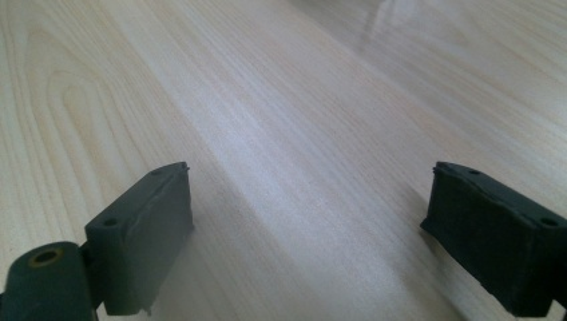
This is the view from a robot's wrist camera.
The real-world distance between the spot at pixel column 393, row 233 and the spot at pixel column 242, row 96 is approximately 0.104 metres.
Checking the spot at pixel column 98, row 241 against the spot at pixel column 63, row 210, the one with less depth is the spot at pixel column 98, row 241.
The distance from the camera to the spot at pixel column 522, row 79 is 0.167 metres.
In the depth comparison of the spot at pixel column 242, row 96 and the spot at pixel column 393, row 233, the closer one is the spot at pixel column 393, row 233.
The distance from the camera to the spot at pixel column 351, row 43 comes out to 0.184 metres.
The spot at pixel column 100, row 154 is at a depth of 0.145 metres.
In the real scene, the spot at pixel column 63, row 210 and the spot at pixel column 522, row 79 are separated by 0.250 metres, point to point.
